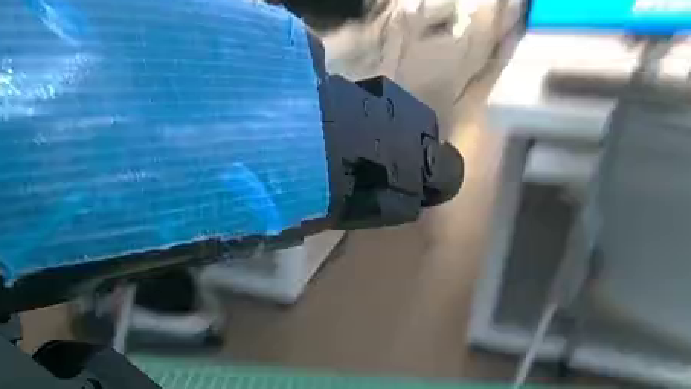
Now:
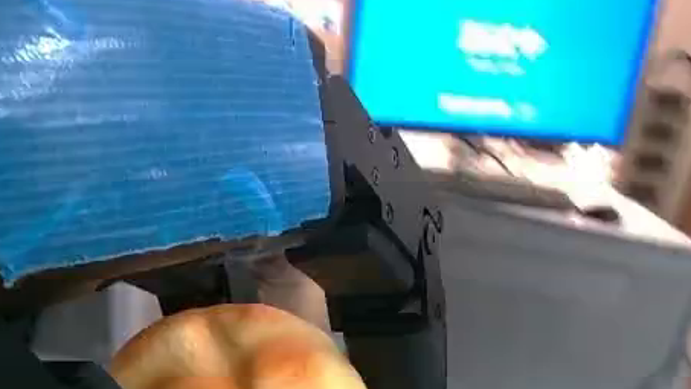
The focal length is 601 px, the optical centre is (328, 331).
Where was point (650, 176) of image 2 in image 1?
out of view
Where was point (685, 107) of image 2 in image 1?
out of view
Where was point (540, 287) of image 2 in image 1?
out of view
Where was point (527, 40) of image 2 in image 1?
out of view
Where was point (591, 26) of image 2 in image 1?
out of view
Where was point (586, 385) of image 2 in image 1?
out of view
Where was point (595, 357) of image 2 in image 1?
out of view
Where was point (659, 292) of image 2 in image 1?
out of view
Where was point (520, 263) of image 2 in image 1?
out of view
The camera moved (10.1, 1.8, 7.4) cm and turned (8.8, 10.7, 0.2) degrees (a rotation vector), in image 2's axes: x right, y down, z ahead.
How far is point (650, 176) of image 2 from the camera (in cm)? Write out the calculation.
Match in image 1: out of view, so can't triangulate
Estimated depth ≈ 403.0 cm
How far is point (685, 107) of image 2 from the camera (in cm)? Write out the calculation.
Match in image 1: out of view, so can't triangulate
Estimated depth ≈ 380.3 cm
